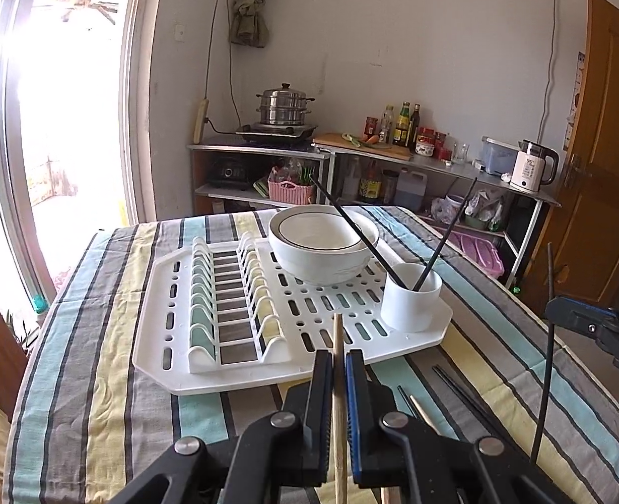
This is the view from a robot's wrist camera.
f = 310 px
> Estimate depth: the striped tablecloth at 93,405.
23.4 cm
> Estimate the camera's range to the spot at pixel 484,313.
41.3 cm
> In this picture, how far from the camera is the white drying rack at 184,370?
28.4 cm
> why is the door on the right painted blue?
it's not blue, it's brown
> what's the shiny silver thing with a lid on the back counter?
a metal steamer pot
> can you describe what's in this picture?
a black gripper holds a light wooden stick in front of a white dish rack with bowls and a cup on a striped tablecloth, with kitchen counters along the back wall.
> Give the depth of the white cup at 411,298 relative to the camera.
33.3 cm
